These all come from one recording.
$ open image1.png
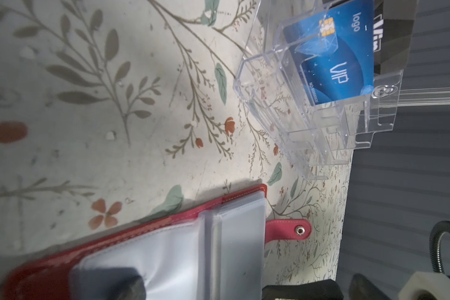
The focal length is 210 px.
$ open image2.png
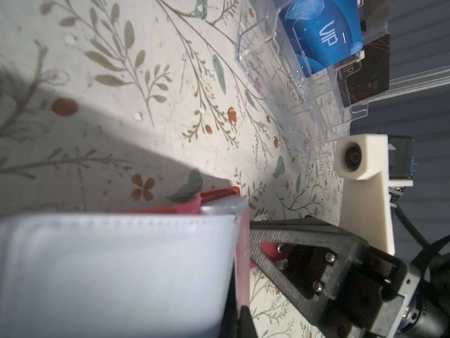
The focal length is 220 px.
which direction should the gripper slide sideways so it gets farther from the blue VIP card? left
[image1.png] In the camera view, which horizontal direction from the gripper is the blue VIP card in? right
